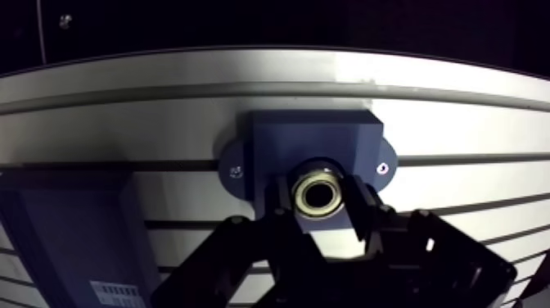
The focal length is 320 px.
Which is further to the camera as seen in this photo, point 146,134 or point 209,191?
point 209,191

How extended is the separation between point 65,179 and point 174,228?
3.53 inches

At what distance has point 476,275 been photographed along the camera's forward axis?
0.301ft

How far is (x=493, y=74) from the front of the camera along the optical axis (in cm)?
18.1

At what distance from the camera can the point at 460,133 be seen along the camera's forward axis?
7.92 inches

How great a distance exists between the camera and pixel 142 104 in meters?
0.18

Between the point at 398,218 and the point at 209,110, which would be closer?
the point at 398,218

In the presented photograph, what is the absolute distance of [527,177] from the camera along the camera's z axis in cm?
22.5

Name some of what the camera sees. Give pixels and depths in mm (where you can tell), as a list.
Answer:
- metal ring bearing [317, 195]
- blue housing [310, 148]: 174 mm

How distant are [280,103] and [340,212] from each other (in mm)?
77

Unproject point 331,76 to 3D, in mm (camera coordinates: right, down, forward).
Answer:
(41, -48, 181)

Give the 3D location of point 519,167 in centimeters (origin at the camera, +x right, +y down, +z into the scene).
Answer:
(23.7, 1.0, 21.9)

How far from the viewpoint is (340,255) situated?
247 mm

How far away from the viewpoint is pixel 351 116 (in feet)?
0.58

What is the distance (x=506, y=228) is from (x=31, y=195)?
450mm

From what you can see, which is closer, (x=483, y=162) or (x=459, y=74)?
(x=459, y=74)

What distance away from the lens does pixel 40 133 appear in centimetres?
18.6

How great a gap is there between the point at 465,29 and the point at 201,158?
7.96 inches
